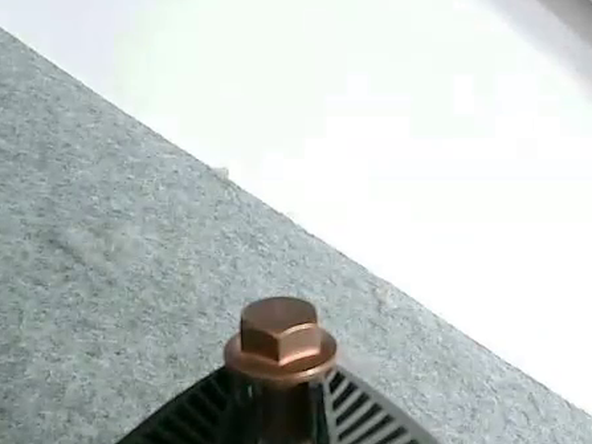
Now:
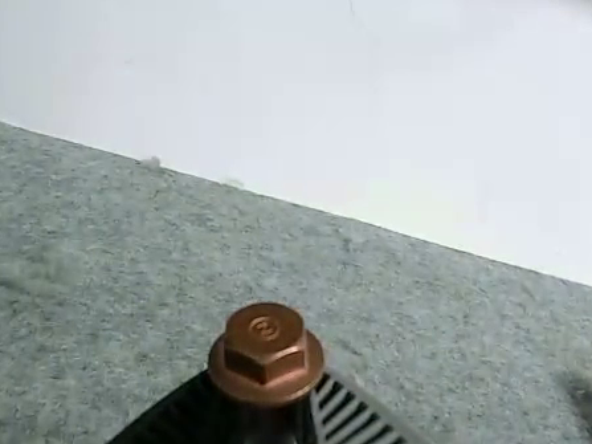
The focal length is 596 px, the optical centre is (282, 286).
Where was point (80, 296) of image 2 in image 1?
[129, 281]
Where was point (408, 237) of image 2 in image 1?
[436, 317]
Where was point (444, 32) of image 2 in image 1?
[532, 139]
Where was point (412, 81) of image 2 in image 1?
[488, 174]
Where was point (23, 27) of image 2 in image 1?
[146, 12]
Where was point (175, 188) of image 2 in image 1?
[236, 203]
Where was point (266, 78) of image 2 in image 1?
[354, 129]
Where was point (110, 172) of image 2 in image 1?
[181, 170]
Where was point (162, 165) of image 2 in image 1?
[229, 177]
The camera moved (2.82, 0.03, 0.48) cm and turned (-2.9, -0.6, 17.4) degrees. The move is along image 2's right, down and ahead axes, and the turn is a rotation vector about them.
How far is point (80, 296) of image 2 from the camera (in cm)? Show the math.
Same point in image 1: (129, 281)
Lens distortion: small
Corrected for the turn = (129, 281) rotated by (2.9, 0.6, -17.4) degrees = (137, 296)
Shift in x = 137 - 80 = 57 px
Pixels from centre = 137 - 282 = -145 px
Depth = (focal length * move right - pixels from centre * move ahead) / shift = (596 * 2.82 - (-145) * 0.48) / 57 = (1680.72 - (-69.6)) / 57 = 1750.32 / 57 = 30.7 cm
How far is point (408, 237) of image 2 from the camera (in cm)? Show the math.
Same point in image 1: (436, 317)
Lens distortion: small
Corrected for the turn = (436, 317) rotated by (2.9, 0.6, -17.4) degrees = (440, 239)
Shift in x = 440 - 408 = 32 px
Pixels from centre = 440 - 282 = 158 px
Depth = (focal length * move right - pixels from centre * move ahead) / shift = (596 * 2.82 - 158 * 0.48) / 32 = (1680.72 - 75.84) / 32 = 1604.88 / 32 = 50.2 cm
